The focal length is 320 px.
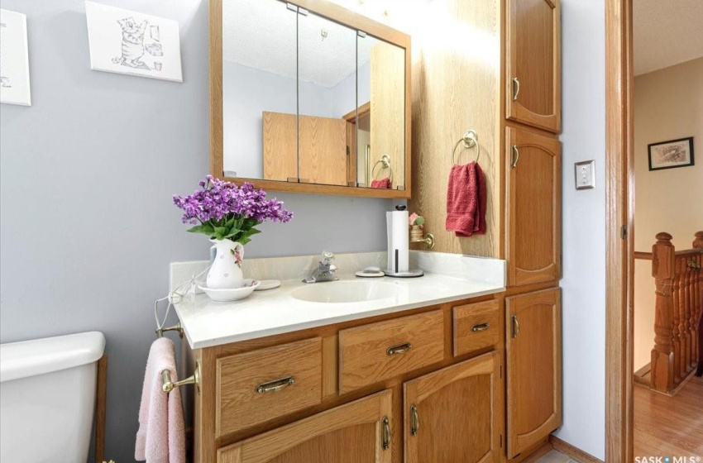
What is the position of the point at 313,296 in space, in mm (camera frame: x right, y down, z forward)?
(-152, 256, 1249)

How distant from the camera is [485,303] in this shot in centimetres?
118

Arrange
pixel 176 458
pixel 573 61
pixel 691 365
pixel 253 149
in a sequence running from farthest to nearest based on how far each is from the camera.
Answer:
1. pixel 691 365
2. pixel 573 61
3. pixel 253 149
4. pixel 176 458

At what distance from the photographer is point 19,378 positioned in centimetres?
76

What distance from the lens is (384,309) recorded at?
2.99ft

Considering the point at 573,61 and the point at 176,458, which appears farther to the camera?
the point at 573,61

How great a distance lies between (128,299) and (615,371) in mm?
1876

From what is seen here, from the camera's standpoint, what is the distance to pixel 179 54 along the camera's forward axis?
1119 mm

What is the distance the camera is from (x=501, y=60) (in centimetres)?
127

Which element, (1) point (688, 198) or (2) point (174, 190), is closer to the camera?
(2) point (174, 190)

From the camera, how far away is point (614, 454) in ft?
4.28

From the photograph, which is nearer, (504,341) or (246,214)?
(246,214)

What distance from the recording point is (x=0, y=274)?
2.96 feet

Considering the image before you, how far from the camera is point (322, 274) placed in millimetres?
1312

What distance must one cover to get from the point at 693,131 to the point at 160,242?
164 inches

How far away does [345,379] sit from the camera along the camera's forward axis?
33.3 inches

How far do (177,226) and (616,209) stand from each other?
5.62 ft

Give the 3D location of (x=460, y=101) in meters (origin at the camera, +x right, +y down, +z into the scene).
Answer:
(0.49, -0.58, 1.42)

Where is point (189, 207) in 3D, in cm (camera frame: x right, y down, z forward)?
(-47, -7, 93)

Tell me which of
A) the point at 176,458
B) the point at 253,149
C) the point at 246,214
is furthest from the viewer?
the point at 253,149

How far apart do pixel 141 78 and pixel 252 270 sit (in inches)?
30.3

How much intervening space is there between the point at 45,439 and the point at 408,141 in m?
1.62

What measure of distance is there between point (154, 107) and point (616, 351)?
1999 millimetres
